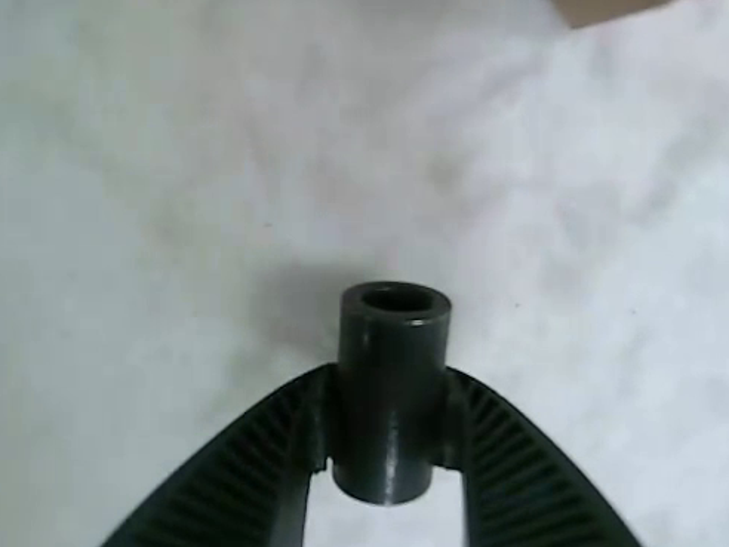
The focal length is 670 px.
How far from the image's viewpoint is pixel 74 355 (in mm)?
131

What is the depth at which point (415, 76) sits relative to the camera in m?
0.117

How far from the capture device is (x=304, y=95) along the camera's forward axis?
0.387 feet

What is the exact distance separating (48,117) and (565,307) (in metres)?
0.099

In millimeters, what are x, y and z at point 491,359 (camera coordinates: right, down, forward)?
(25, 17, 131)

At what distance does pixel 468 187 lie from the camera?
0.400 ft

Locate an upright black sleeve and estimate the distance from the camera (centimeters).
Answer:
(391, 331), 10.6 centimeters

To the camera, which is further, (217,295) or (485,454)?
(217,295)

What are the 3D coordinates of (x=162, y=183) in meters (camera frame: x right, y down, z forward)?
(-0.036, -0.016, 0.122)

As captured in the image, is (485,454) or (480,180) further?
(480,180)

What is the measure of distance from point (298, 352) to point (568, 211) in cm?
5.8

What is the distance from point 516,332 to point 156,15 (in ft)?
0.280

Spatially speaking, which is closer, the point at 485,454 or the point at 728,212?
the point at 485,454

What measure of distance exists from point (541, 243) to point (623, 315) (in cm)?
2.2

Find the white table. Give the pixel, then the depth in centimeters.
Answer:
(135, 116), 11.9 centimeters

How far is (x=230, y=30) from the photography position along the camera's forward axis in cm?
11.6

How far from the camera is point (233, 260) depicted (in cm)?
12.6

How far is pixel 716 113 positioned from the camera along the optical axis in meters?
0.118

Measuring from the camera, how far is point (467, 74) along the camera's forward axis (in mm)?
117
